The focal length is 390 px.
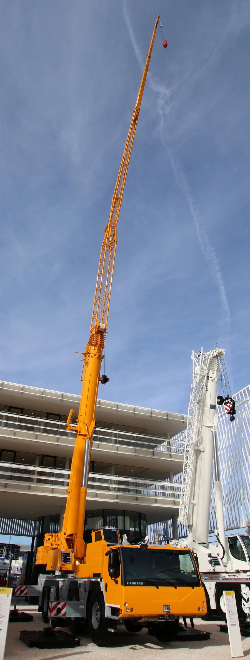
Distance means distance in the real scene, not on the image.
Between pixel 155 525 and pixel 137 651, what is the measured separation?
48234 mm

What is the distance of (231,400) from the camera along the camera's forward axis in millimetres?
20156

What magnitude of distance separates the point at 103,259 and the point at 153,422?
17.6 m

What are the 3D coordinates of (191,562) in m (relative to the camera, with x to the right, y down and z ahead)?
(1.67, 5.83, 9.91)

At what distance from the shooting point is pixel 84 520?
1527 centimetres

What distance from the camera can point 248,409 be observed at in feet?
117

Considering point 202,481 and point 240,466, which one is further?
point 240,466

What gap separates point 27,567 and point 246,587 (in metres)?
31.3

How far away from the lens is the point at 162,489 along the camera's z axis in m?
34.3

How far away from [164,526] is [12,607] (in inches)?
1225

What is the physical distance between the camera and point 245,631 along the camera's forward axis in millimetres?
11352

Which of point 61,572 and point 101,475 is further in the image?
point 101,475

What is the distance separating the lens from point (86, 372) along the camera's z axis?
18016 mm

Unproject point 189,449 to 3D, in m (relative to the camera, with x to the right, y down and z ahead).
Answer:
(2.93, 5.40, 17.81)

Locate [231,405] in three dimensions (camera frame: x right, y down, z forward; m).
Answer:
(5.57, 3.96, 20.67)

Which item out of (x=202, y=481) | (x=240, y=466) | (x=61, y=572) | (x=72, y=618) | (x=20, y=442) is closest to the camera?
(x=72, y=618)

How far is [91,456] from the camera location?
32750mm

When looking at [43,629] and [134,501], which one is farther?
[134,501]

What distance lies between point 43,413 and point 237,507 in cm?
1977

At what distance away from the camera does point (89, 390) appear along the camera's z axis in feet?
56.4

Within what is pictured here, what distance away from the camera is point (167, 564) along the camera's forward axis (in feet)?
31.4

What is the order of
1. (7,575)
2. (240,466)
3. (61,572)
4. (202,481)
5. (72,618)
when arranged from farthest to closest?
(240,466)
(7,575)
(202,481)
(61,572)
(72,618)

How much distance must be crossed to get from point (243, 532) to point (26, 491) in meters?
21.4
